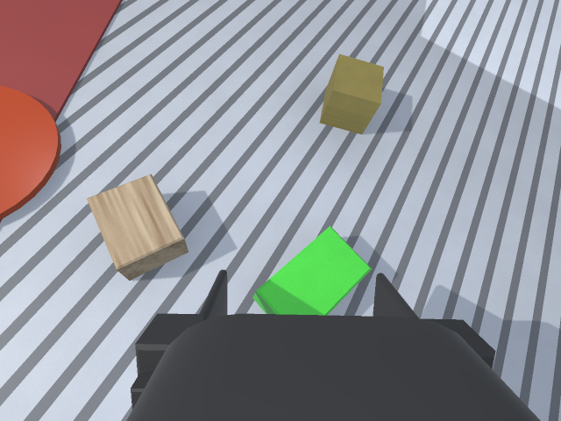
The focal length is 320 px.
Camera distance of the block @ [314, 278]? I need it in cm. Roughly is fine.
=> 15
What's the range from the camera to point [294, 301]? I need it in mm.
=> 141
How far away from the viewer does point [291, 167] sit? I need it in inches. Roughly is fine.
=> 8
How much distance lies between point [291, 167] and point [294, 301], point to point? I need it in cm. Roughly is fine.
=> 9
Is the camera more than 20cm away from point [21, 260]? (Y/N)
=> N
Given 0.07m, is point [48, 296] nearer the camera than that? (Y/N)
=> N
